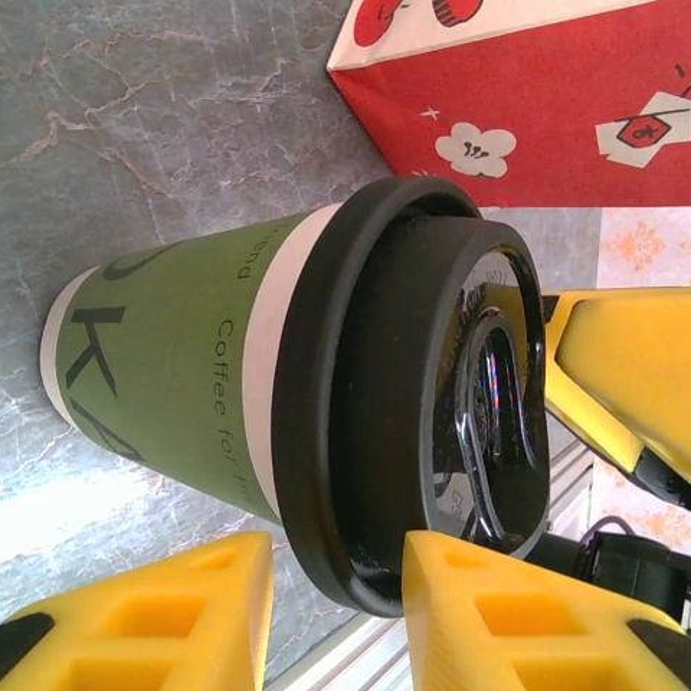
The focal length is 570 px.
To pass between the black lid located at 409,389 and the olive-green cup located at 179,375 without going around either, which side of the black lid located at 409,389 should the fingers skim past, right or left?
left

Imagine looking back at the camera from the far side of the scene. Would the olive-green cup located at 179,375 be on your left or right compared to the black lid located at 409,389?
right

